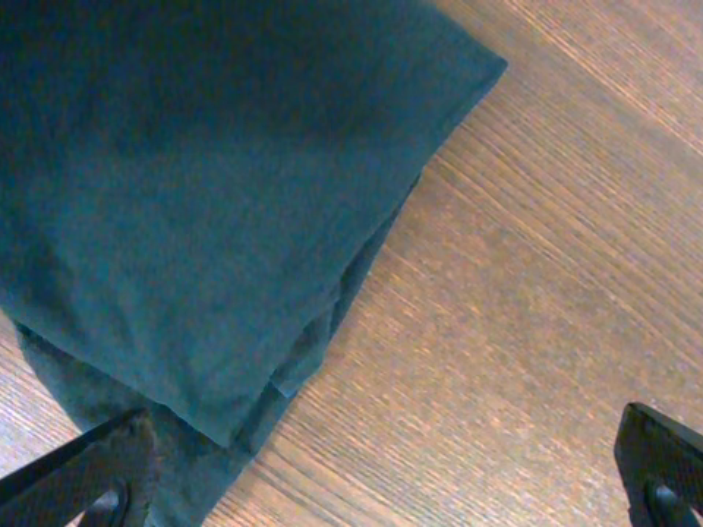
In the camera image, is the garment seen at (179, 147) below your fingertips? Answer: no
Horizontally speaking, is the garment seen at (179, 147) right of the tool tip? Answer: no
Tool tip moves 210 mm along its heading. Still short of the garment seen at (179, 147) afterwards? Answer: no
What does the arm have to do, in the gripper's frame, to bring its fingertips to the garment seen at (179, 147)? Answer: left 95 mm / up 26 mm / forward 145 mm
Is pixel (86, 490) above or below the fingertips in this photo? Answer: below
